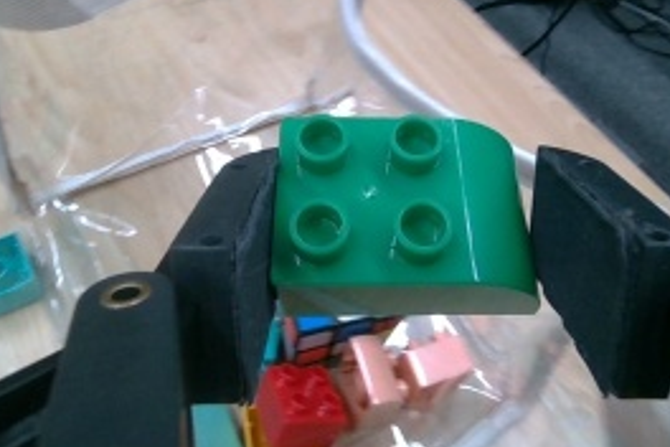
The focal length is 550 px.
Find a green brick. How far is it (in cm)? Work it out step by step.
Location: (397, 217)
Opposite edges: (404, 118), (404, 313)
Size in pixels = 313 − 118 = 195 px
True size ≈ 3.3 cm
Distance = focal length × true size / size in pixels = 550 × 3.3 / 195 = 9.3 cm
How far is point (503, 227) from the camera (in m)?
0.092
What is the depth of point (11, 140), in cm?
34.4
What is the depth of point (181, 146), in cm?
36.1
